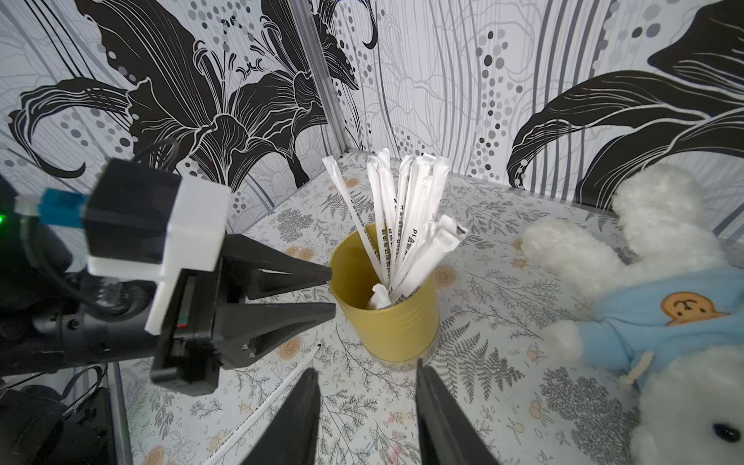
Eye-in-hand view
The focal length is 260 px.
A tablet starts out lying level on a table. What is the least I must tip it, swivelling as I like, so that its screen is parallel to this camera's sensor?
48 degrees

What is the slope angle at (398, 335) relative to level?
89 degrees

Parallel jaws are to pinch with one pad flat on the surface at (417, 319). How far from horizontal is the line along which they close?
1 degree

